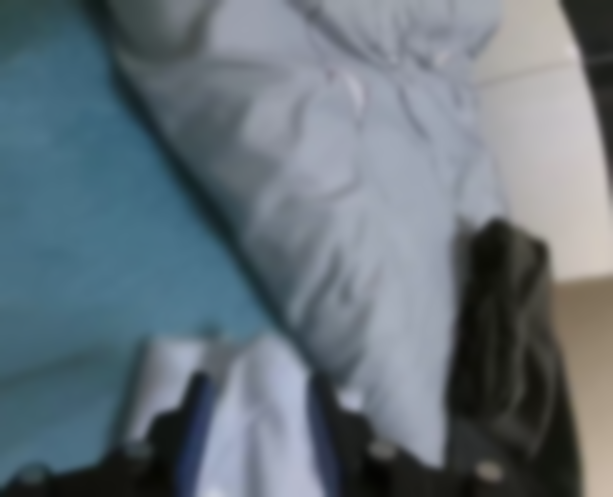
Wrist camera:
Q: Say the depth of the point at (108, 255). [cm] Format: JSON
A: {"estimate_cm": 14.2}
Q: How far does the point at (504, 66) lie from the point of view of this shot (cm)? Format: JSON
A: {"estimate_cm": 116.3}
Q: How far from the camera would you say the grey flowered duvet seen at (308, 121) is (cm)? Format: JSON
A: {"estimate_cm": 17.7}
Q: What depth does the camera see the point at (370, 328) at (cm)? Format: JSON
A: {"estimate_cm": 21.5}
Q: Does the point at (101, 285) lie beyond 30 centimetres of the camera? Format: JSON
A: {"estimate": false}
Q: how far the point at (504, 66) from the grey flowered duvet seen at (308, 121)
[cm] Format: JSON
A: {"estimate_cm": 144.5}
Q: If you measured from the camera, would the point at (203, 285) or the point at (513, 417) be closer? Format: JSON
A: {"estimate": "point at (203, 285)"}
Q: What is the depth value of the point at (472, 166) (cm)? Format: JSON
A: {"estimate_cm": 61.1}
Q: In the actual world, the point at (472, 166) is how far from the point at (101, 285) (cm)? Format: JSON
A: {"estimate_cm": 64.1}
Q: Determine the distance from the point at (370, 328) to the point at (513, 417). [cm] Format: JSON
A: {"estimate_cm": 29.9}
